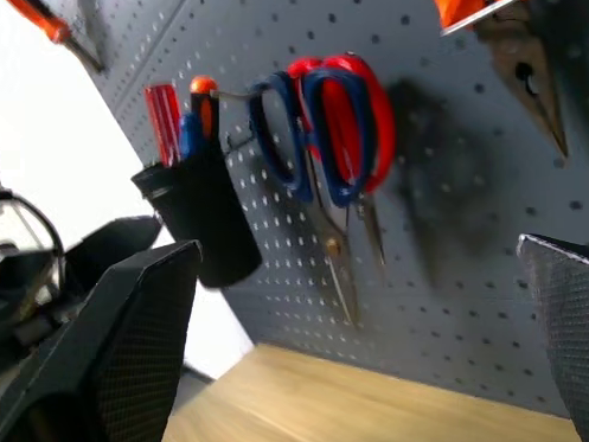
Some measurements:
What is the depth separation between the spot at (x=133, y=348) and the thin red-handled screwdriver at (x=161, y=119), the farther of the two? Round it. 30 cm
What is the depth separation between the spot at (x=565, y=377) and the spot at (x=409, y=36), the farther of the two? Round it. 16 cm
What is the depth separation between the spot at (x=509, y=68) and the spot at (x=373, y=120), the farther of the two? Round it. 5 cm
What is the depth separation between the spot at (x=409, y=295) and the spot at (x=290, y=283), the farther of the two? Round it. 16 cm
Measure the straight-line distance from the thin red-handled screwdriver at (x=161, y=119) to the spot at (x=373, y=120). Round it. 19 cm
Please estimate how far the spot at (x=133, y=348) lies from the spot at (x=290, y=283). Round it. 46 cm
